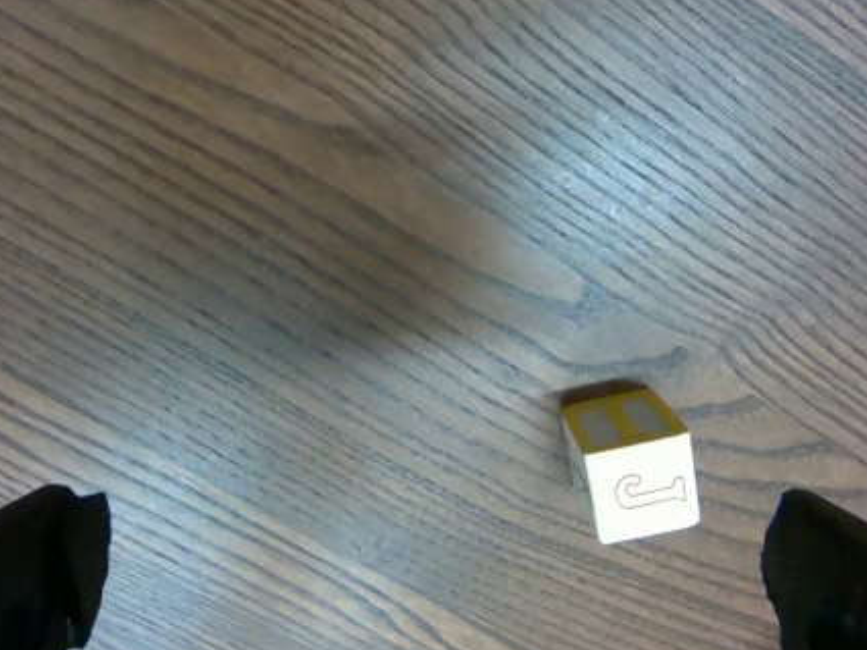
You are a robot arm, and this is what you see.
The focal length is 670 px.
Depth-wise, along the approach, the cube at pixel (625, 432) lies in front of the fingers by 8 cm.
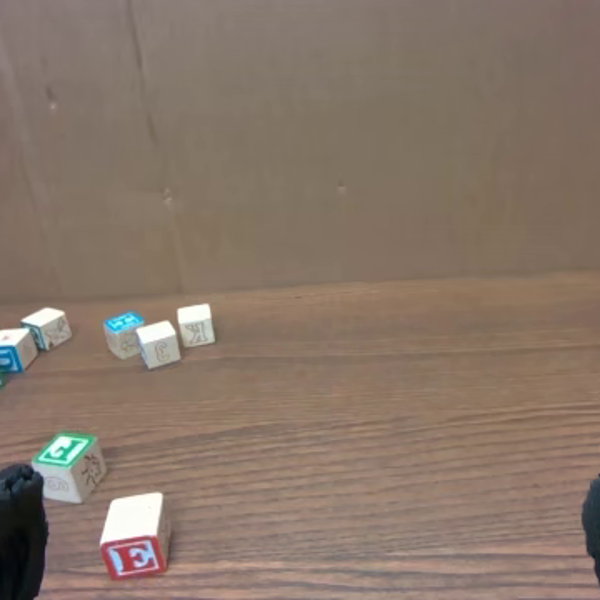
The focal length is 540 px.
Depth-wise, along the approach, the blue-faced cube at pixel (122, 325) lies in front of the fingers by 37 cm.
